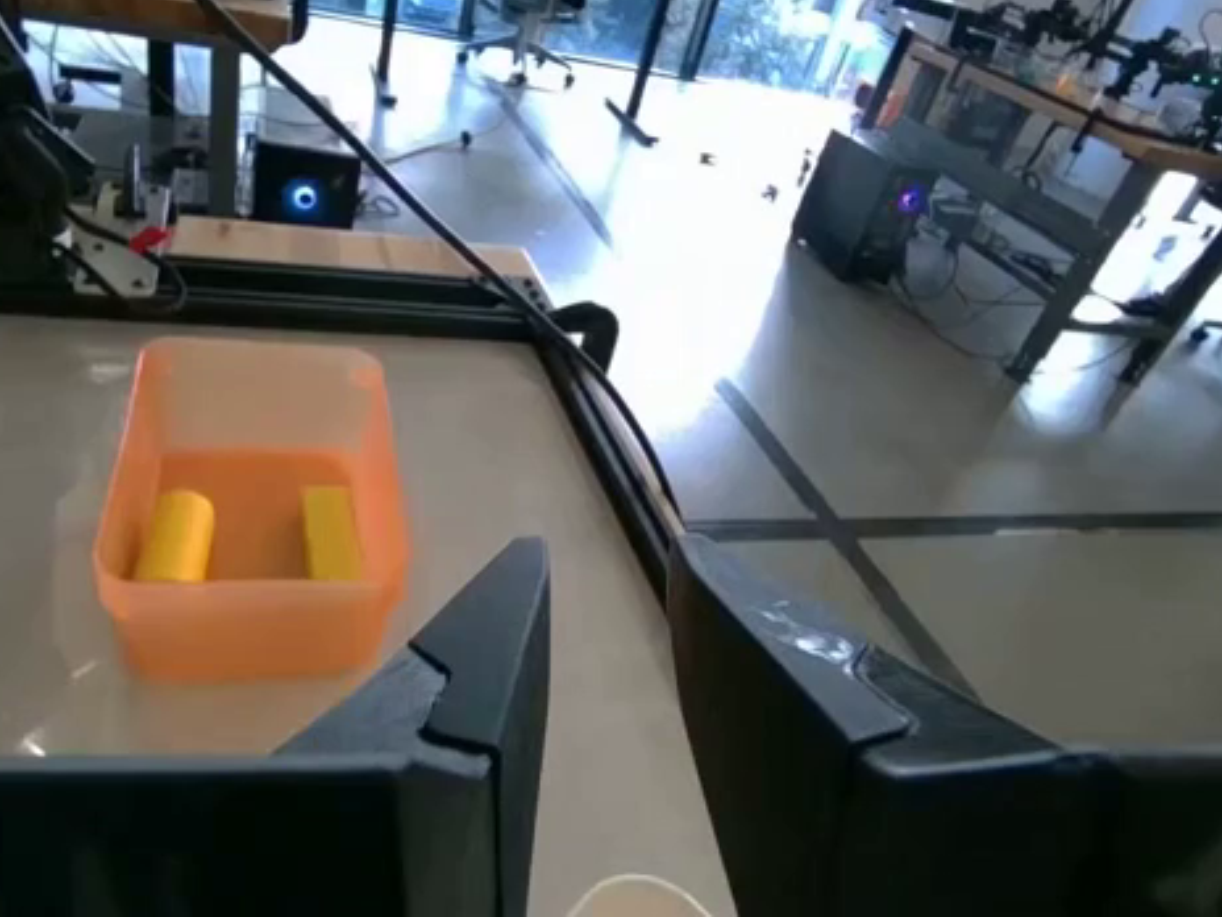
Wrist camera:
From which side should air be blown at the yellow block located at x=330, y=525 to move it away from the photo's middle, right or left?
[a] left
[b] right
b
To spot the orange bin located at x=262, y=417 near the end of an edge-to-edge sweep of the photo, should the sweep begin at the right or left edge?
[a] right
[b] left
a
